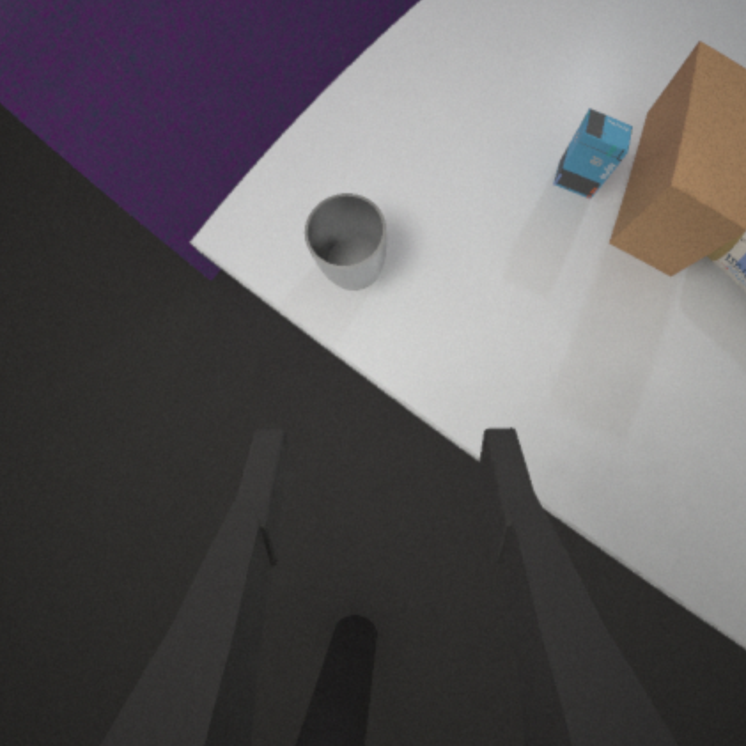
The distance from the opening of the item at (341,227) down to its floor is 6cm.
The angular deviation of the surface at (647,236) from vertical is 0 deg.
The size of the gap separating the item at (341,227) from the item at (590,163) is 14cm.
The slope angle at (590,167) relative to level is 90 deg.
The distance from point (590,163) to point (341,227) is 18cm.
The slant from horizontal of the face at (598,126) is 1 deg.
